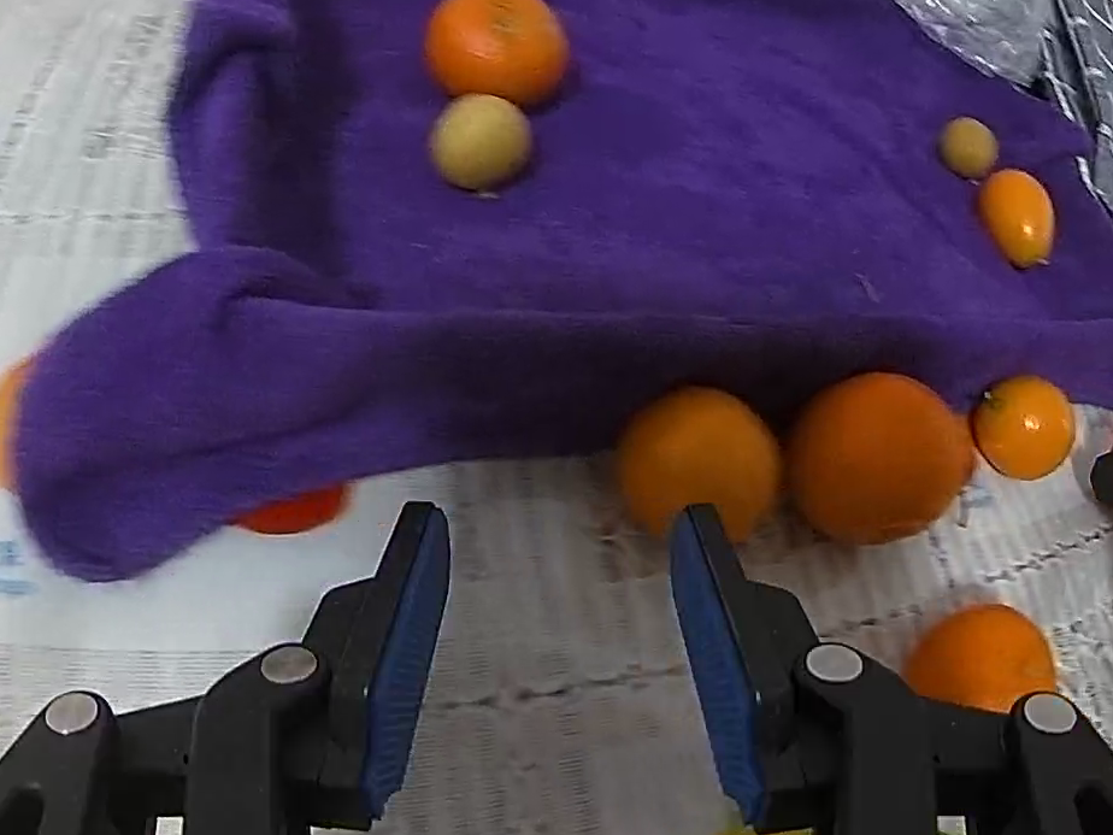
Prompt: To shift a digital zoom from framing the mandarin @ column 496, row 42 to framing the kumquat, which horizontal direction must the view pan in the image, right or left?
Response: right

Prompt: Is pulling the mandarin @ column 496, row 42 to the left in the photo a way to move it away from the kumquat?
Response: yes

